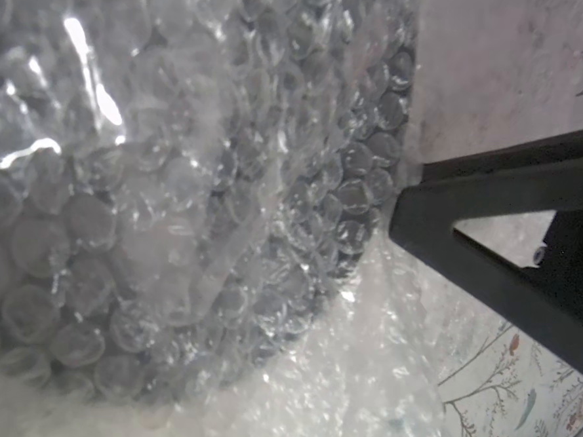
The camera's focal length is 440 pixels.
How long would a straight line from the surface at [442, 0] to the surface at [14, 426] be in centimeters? 18.5 cm.
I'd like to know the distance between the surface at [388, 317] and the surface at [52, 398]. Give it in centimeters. 13.0 cm.
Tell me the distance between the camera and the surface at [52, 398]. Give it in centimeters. 8.9 cm.
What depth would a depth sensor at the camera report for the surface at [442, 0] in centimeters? 18.2 cm.
